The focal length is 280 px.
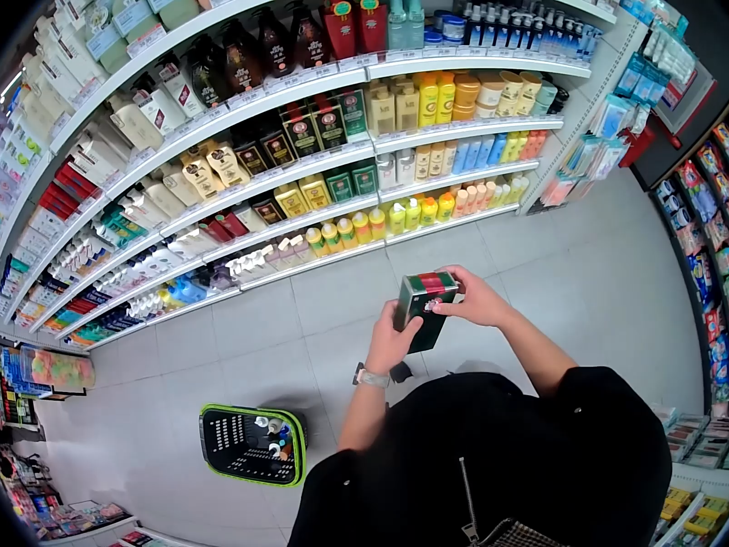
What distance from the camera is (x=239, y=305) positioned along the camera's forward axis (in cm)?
157.0

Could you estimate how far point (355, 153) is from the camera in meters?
0.88

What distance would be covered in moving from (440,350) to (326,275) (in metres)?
0.75

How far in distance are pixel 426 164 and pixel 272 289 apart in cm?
107.0

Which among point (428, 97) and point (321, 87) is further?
point (428, 97)

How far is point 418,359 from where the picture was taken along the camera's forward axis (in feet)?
4.43

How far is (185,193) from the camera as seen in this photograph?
790mm

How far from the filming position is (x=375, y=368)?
47.8 cm

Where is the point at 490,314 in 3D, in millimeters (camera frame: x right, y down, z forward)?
(211, 68, 432)

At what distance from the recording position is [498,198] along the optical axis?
4.489 ft

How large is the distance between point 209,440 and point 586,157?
2.17m

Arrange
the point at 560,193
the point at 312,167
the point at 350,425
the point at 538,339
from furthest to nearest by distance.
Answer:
the point at 560,193 → the point at 312,167 → the point at 350,425 → the point at 538,339

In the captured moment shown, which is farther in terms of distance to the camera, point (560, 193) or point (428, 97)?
point (560, 193)

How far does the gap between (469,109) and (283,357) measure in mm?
1483

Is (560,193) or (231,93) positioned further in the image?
(560,193)

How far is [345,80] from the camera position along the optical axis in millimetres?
594

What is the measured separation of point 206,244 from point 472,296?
1091 mm

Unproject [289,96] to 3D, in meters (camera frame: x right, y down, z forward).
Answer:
(-0.201, -0.461, 0.605)

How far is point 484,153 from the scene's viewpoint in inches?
41.62

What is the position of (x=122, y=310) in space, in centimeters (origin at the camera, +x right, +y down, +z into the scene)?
(-155.5, 22.2, 128.0)

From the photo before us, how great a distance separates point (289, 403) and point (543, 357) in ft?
4.30

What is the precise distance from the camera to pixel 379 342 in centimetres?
49.0

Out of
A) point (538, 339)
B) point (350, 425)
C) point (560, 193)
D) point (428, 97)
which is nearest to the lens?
point (538, 339)
